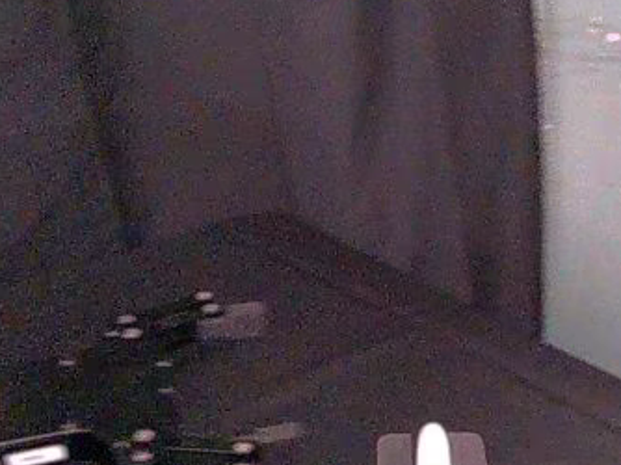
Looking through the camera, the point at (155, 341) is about 37.4 cm away.
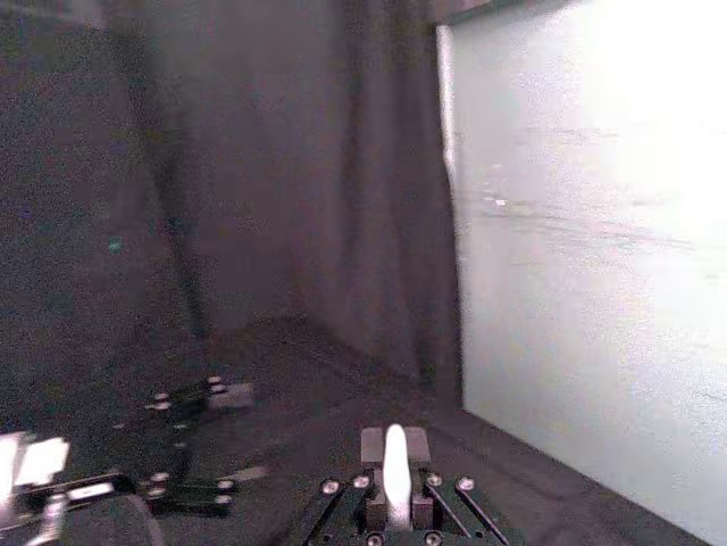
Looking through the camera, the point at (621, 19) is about 54.9 cm away.
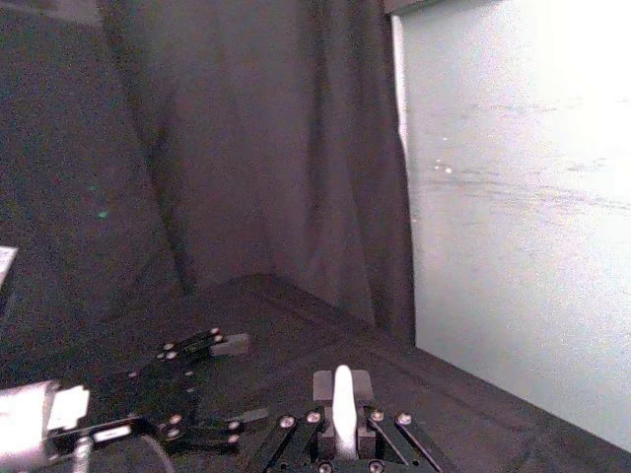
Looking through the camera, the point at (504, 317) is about 74.5 cm away.
